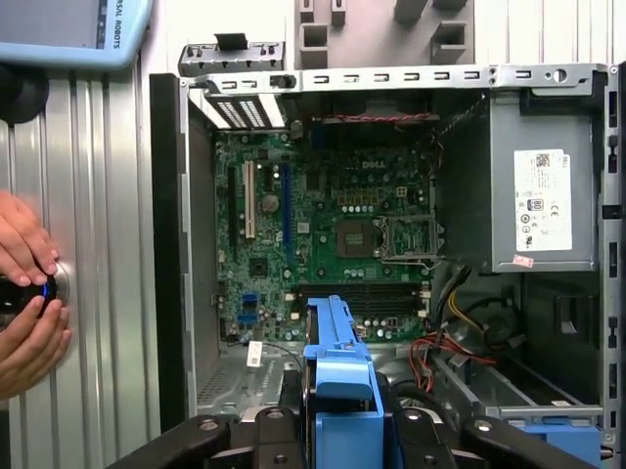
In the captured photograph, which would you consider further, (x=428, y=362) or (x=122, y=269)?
(x=122, y=269)

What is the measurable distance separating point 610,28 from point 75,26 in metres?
0.616

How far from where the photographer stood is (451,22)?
0.405 metres

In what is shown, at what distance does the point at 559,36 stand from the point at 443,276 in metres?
0.313

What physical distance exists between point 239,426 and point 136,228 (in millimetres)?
414

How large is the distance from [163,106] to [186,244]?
0.104 metres

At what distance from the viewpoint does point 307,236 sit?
44.2 centimetres

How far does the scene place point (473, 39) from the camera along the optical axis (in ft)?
1.483

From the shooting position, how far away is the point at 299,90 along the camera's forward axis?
28.4 centimetres

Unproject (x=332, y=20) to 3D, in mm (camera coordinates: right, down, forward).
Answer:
(22, -253, 442)

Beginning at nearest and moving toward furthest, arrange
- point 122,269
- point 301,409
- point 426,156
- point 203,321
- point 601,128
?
point 301,409
point 601,128
point 203,321
point 426,156
point 122,269

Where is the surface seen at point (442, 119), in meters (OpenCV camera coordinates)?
(0.136, -0.126, 0.403)

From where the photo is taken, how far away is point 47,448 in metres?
0.476

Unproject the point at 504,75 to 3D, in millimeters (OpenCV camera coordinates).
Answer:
(139, -120, 280)

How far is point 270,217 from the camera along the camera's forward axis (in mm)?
442

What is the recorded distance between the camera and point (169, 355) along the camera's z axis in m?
0.290

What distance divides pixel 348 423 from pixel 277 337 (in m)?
0.341

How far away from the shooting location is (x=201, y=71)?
12.87 inches

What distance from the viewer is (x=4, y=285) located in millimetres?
422

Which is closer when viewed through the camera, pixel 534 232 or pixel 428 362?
pixel 534 232

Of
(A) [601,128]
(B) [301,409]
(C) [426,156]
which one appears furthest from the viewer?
(C) [426,156]

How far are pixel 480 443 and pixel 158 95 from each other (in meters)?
0.293

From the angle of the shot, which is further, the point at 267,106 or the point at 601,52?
the point at 601,52
